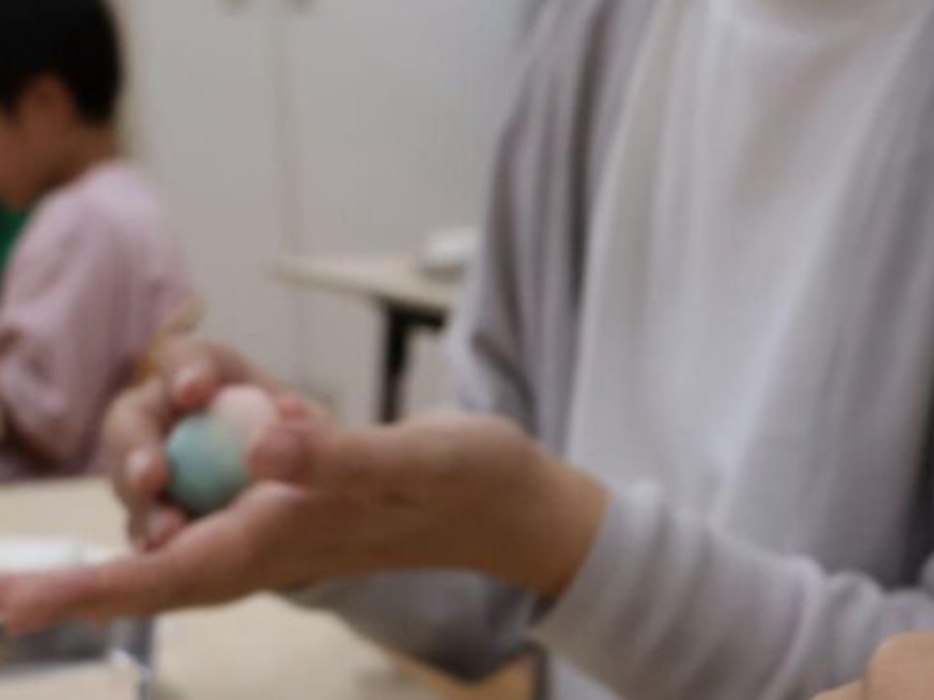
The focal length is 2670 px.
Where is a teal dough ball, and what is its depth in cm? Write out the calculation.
Pixel: (217, 449)
Edges: (181, 510), (255, 387)
Apparent size = sqrt((255 - 181)^2 + (510 - 387)^2) = 144 px
Real size: about 4.1 cm
Depth = focal length * real size / apparent size = 2670 * 4.1 / 144 = 76.0 cm
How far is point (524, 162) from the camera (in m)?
0.91
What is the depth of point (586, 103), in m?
0.89
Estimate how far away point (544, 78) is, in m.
0.90
